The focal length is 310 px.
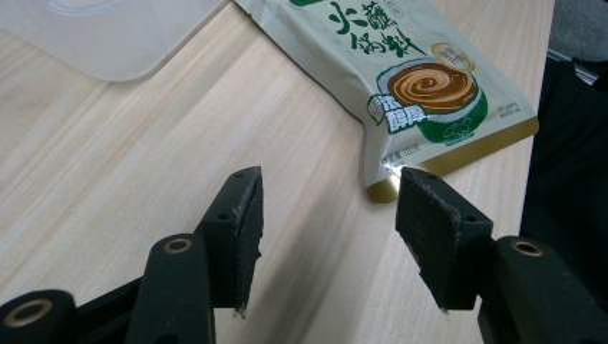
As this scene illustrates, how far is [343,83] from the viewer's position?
162mm

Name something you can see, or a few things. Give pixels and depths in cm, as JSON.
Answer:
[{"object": "green pouch", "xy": [400, 70], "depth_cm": 16.9}]

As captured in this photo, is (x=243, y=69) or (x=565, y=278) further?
(x=243, y=69)

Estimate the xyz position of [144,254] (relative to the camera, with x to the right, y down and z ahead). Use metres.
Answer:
(-0.067, 0.034, 0.130)

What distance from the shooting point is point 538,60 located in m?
0.210

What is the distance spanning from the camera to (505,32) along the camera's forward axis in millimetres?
219

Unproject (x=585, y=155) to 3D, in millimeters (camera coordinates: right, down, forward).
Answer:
(240, -14, 264)

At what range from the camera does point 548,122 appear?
282 millimetres

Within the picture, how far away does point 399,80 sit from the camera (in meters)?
0.162

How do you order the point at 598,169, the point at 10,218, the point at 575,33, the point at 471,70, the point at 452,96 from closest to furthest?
the point at 10,218 → the point at 452,96 → the point at 471,70 → the point at 598,169 → the point at 575,33

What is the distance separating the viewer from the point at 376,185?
0.145 meters

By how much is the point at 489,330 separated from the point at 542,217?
8.60 inches

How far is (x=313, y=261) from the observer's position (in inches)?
5.39

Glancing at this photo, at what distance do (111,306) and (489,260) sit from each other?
0.260ft

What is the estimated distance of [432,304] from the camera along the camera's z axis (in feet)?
0.442

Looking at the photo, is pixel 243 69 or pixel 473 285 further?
pixel 243 69

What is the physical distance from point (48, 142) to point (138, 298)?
13.5cm
